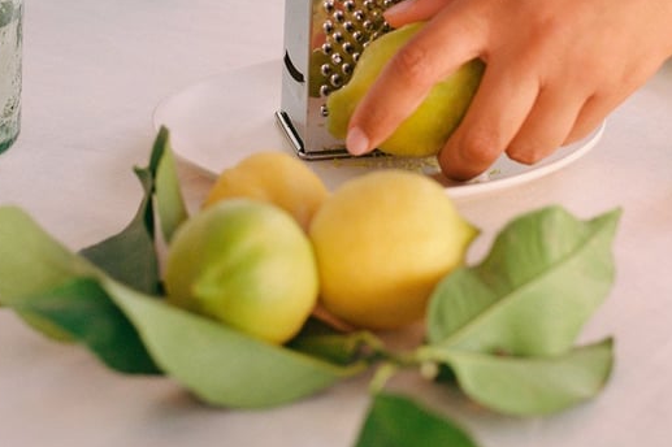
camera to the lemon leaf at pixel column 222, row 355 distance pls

about 83.7 centimetres

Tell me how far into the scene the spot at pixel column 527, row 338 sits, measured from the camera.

about 85.0 centimetres

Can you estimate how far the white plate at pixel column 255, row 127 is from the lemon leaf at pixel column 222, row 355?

about 28.0 centimetres

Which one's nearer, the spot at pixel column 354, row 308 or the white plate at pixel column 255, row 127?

the spot at pixel column 354, row 308

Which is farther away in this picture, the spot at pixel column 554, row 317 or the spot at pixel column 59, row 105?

the spot at pixel column 59, row 105

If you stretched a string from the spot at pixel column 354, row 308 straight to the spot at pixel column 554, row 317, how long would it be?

about 8.1 centimetres

